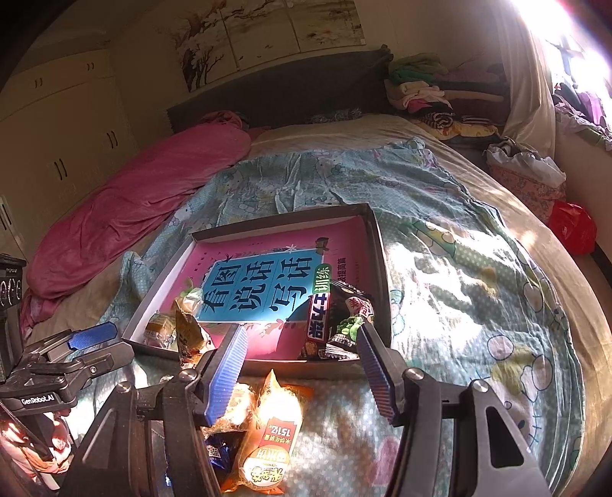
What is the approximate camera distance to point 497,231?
237 millimetres

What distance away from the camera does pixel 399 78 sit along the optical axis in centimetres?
112.2

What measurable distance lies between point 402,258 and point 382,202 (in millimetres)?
157

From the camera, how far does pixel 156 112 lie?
70.37 inches

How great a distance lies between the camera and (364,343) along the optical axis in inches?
4.14

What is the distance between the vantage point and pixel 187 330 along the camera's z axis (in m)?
0.141

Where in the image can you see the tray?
[380,264]

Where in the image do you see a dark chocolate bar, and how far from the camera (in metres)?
(319, 317), 0.198 metres

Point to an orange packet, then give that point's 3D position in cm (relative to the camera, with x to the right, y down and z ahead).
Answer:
[272, 440], at (-2.1, 11.7, 12.7)

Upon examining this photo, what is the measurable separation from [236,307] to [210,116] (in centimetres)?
143.1

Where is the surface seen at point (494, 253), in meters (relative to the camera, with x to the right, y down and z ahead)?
(0.221, -0.016, 0.206)

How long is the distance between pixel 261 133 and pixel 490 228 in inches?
70.60

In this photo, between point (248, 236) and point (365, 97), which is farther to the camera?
point (365, 97)

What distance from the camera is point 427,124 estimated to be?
3.620 feet

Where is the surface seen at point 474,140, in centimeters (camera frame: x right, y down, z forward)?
(107.8, -80.1, 103.0)

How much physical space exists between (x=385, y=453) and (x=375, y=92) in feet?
6.827

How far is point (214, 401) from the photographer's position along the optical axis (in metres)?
0.069

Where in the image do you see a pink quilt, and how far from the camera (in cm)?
(126, 214), 54.1 cm

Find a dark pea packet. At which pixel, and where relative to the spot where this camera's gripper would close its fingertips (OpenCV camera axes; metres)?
(350,321), offset (0.033, 0.003, 0.037)

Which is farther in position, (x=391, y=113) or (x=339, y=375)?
(x=391, y=113)

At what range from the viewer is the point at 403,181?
1.458 ft

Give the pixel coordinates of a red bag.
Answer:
(574, 226)

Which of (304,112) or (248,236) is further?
(304,112)
